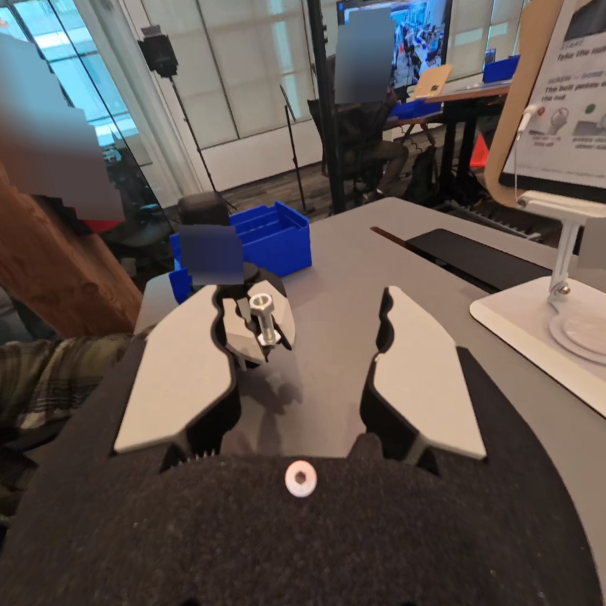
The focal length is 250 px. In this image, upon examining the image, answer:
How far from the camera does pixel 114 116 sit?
11.776 ft

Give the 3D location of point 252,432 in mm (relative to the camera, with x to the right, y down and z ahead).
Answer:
(-59, 151, 296)

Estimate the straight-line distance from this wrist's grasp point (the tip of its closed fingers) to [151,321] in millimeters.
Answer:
490

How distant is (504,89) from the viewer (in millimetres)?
1347

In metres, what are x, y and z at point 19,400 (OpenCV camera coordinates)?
(-0.355, 0.122, 0.319)

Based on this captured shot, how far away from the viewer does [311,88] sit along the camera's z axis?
14.567ft

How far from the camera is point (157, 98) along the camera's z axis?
359.3cm

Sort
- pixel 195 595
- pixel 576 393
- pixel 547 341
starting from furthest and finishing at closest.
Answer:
pixel 547 341 → pixel 576 393 → pixel 195 595

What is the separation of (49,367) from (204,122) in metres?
4.989

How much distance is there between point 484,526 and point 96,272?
0.856 metres

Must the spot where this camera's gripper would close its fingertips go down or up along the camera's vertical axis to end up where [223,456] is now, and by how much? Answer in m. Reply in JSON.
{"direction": "down", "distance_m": 0.043}

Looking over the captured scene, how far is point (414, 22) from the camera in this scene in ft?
11.003

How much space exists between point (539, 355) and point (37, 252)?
0.940m

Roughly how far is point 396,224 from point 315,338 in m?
0.417

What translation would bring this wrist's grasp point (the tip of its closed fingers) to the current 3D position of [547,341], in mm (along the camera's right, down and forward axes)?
(296, 56, 164)

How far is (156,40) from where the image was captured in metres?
2.355

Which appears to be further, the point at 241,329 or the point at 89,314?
the point at 89,314

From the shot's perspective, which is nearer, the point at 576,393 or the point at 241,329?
the point at 241,329

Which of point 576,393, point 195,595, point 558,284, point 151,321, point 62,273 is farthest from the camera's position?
point 62,273

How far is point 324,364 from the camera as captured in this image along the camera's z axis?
353 millimetres

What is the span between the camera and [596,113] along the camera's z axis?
0.721 feet

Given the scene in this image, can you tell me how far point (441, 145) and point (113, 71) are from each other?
4.923 m

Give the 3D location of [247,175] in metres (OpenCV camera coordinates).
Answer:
(-1.021, -2.354, 4.687)

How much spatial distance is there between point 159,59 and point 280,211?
306.6cm

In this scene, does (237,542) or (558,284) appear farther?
(558,284)

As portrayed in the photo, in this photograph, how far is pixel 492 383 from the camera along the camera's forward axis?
7.4 centimetres

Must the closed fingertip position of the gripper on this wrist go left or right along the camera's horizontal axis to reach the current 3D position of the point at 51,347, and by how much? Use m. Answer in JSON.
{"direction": "left", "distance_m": 0.352}
